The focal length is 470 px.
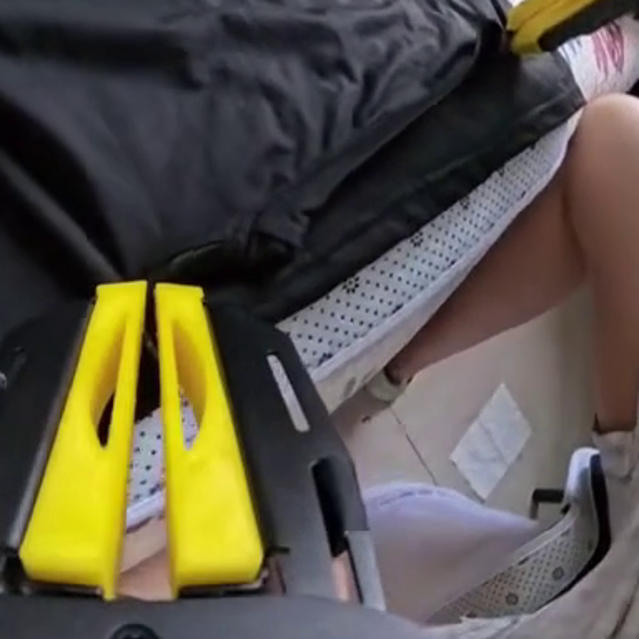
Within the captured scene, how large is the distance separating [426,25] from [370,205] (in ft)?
0.508

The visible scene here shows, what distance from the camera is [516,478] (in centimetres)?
98.6

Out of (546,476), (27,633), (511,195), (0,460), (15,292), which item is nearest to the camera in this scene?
(27,633)

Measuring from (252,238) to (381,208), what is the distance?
8.2 cm

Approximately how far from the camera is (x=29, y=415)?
0.071m

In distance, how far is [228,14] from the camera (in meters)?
0.223

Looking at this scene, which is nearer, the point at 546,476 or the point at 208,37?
the point at 208,37

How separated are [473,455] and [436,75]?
2.624 ft

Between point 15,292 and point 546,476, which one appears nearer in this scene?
point 15,292

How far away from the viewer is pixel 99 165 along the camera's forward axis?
0.176 meters

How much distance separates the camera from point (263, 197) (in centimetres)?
21.3

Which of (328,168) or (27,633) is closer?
(27,633)

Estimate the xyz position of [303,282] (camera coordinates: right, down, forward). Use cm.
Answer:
(-0.7, -1.7, 21.8)

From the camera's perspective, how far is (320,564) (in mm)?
67

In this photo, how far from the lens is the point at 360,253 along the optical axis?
0.239 m

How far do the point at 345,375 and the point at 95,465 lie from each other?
21.2 centimetres

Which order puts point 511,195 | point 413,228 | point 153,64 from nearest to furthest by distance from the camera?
point 153,64 < point 413,228 < point 511,195

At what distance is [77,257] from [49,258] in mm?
12

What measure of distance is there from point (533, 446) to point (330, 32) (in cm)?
101.1

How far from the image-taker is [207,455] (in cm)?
7.8

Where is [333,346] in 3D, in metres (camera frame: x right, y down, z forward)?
(0.008, 0.014, 0.248)

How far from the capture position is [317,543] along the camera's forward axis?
69 mm

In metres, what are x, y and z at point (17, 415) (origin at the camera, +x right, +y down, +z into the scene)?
(-0.052, 0.019, 0.070)
